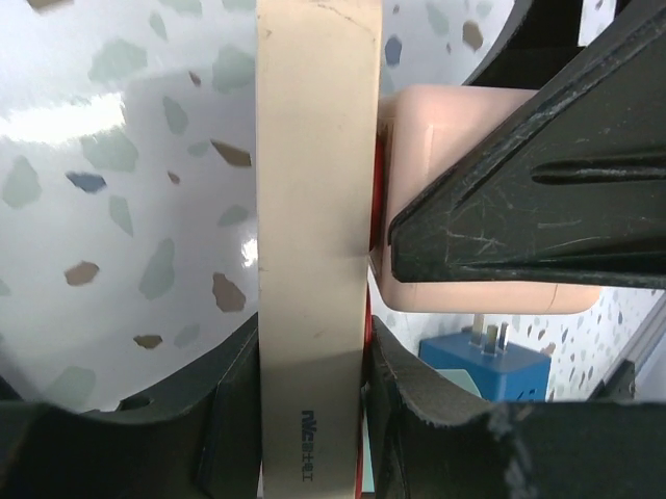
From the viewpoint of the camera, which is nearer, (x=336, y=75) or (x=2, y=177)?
(x=336, y=75)

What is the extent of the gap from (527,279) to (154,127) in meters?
0.133

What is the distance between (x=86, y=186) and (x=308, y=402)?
0.340ft

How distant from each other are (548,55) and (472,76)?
0.086 feet

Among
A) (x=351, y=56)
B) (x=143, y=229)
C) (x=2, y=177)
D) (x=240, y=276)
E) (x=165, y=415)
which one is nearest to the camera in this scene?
(x=165, y=415)

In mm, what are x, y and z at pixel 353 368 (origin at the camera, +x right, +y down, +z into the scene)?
(4, 31, 107)

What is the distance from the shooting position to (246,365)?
9.7cm

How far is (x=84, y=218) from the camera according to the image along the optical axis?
0.138 metres

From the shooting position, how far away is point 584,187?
0.084 meters

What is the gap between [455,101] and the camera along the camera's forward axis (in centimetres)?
8.8

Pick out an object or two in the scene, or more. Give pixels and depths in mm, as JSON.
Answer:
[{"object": "pink block", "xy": [447, 136], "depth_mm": 90}, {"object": "socket", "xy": [313, 208], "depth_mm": 94}, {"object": "blue block", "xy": [484, 368], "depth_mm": 226}]

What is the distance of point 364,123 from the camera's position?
0.294 feet

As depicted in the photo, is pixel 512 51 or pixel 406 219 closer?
pixel 406 219

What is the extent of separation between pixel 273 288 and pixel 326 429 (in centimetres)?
4.4

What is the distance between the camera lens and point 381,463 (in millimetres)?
88

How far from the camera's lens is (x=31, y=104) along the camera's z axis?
12.4 centimetres

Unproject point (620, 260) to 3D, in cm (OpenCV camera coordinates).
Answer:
(6.2, 0.2, 8.8)

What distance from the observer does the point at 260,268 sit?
0.318 feet
